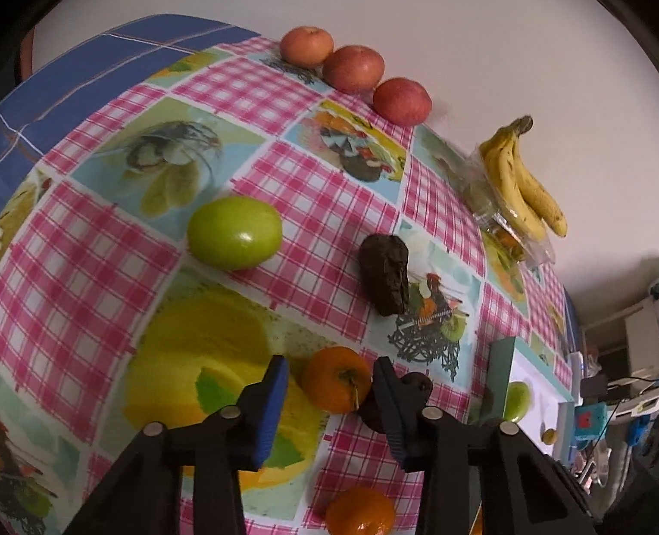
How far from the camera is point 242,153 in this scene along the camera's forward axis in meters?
0.177

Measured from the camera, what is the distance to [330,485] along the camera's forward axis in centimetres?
11.4

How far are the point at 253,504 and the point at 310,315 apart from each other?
0.116 metres

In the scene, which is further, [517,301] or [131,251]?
[517,301]

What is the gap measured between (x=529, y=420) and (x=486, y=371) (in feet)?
0.424

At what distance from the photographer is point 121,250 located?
4.51 inches

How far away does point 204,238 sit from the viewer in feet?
0.378

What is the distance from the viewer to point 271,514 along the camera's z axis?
92 mm

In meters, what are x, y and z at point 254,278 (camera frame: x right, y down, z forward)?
(-0.043, 0.006, 0.147)

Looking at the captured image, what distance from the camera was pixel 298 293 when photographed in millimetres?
155

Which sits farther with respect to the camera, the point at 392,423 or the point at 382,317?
the point at 382,317

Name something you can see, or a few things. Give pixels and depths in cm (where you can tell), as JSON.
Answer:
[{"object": "dark avocado", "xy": [416, 382]}, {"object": "green fruit", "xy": [234, 233], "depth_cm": 11.8}, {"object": "orange", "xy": [337, 379], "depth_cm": 11.6}]

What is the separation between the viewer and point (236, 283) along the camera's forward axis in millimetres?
140

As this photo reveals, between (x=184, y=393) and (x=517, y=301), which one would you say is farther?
(x=517, y=301)

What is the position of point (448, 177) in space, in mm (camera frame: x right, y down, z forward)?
(162, -126, 321)

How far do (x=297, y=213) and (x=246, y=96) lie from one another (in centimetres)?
14.0

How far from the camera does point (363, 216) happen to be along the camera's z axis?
0.203 m

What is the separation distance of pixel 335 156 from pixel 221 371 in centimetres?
18.8
